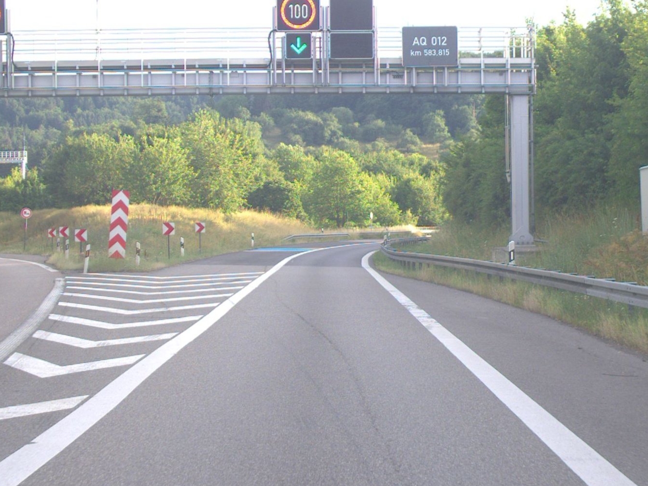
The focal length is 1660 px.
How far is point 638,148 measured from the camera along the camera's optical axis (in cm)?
4944

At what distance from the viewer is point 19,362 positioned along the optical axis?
19169 millimetres

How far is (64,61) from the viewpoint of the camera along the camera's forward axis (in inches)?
2062

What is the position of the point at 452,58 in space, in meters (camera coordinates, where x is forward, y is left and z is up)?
(51.95, -4.03, 5.73)

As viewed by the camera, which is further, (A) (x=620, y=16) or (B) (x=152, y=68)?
(A) (x=620, y=16)

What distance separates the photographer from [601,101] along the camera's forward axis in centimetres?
6001

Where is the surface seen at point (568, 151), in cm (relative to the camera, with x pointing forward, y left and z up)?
(6263, -923, 345)

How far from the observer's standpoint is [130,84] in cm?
5247

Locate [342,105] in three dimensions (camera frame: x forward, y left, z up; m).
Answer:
(52.21, -0.59, 4.31)

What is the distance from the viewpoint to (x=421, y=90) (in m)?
52.4

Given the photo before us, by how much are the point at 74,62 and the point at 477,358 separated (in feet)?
112

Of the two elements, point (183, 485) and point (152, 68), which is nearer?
point (183, 485)

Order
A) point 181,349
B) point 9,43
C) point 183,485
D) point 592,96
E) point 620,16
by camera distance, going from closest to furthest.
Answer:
point 183,485 < point 181,349 < point 9,43 < point 592,96 < point 620,16

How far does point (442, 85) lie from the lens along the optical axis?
52.2 meters

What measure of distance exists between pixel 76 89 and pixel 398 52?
10261 mm

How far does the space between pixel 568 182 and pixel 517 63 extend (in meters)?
10.7

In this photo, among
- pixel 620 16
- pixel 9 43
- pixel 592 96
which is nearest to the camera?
pixel 9 43

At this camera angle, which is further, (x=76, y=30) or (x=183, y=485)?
(x=76, y=30)

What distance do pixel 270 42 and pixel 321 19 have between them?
206 centimetres

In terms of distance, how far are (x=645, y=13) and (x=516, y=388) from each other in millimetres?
42714

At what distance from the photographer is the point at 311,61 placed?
2041 inches

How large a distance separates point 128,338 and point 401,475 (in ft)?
44.0

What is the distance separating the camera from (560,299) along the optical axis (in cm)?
3153
